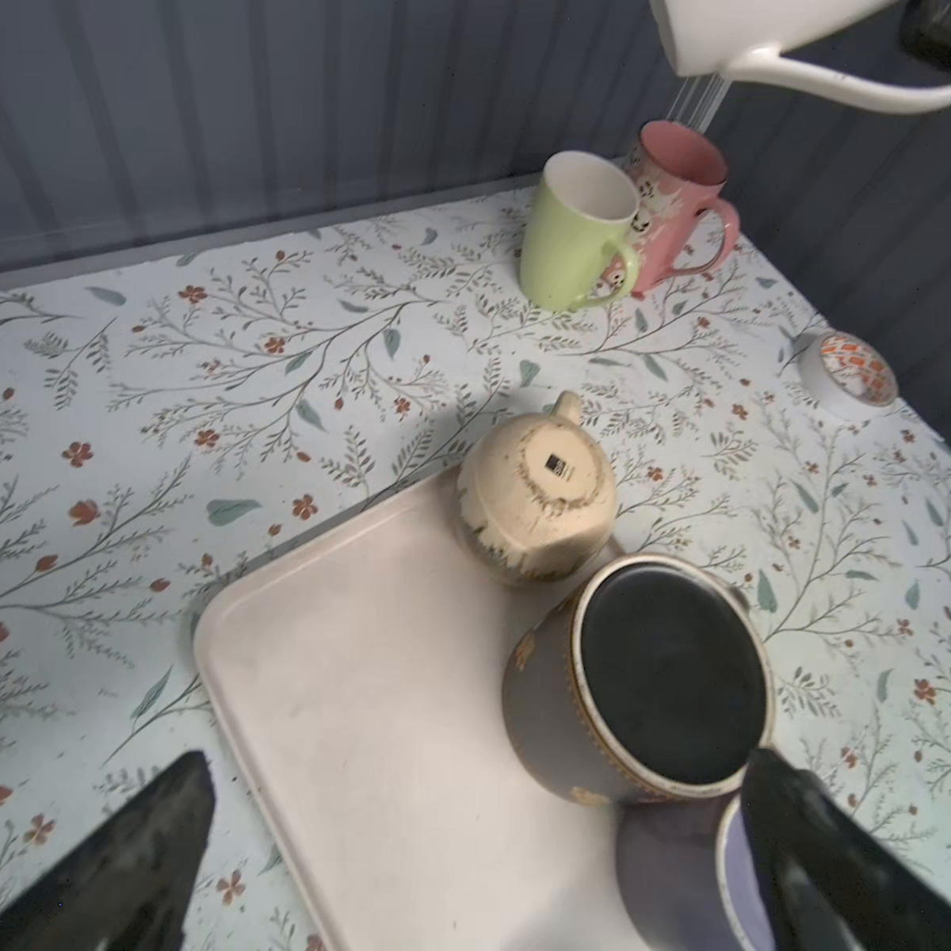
To protect a centred gripper from the white mug at (731, 37), on which side should a bumper pad go, right or left?
=> right
To slip past the white mug at (731, 37) without contact, should the gripper travel along the right or left part of the frame?
=> left
